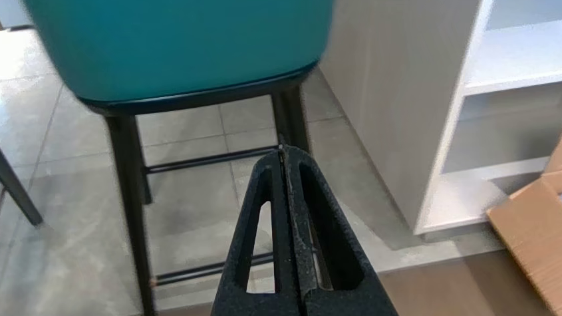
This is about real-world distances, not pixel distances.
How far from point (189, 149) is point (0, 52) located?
1.152m

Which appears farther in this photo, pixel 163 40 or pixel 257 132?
pixel 257 132

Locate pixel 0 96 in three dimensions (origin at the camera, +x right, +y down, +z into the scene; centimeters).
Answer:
(-105.8, -23.4, 154.3)

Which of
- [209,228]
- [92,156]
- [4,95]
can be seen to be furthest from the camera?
[4,95]

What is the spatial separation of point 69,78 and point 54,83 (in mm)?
1256

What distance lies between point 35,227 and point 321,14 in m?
0.939

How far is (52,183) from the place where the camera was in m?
1.186

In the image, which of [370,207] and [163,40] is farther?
[370,207]

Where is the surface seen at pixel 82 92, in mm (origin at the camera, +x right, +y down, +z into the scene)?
(-251, -83, 527)

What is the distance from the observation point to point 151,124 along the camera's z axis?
4.570 feet

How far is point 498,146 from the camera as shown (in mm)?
1083

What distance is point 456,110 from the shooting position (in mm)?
709

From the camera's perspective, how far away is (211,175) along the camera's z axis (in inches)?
47.16

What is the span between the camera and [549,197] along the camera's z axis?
33.03 inches

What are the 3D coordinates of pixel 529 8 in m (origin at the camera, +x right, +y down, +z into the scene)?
(0.483, -0.291, 0.888)

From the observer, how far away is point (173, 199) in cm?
113.4

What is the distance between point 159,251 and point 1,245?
415 millimetres

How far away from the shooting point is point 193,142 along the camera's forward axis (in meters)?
1.319

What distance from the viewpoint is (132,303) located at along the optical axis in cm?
90.3

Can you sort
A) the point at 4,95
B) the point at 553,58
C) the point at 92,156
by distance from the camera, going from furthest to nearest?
the point at 4,95, the point at 92,156, the point at 553,58

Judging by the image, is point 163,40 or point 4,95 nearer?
point 163,40

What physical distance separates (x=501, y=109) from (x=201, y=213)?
839mm

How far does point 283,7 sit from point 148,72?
0.175m
